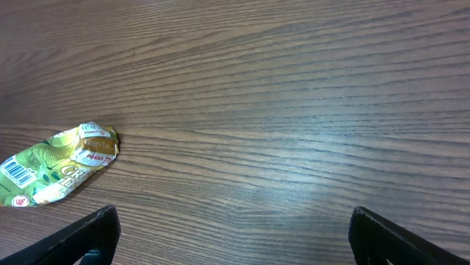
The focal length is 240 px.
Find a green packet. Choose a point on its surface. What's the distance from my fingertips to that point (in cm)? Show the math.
Where the fingertips would meet: at (232, 219), depth ≈ 9.5 cm
Green packet: at (46, 170), depth ≈ 25.4 cm
Ahead = object depth - fingertip depth = 25.4 - 9.5 = 15.9 cm
Right of the fingertips ≈ -20.0 cm
Down from the fingertips ≈ 0.7 cm
Total distance = √(ahead² + right² + down²) = √(15.9² + (-20.0)² + 0.7²) = 25.6 cm
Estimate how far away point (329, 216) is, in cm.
20.2
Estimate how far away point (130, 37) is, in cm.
32.3
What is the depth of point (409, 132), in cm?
19.9
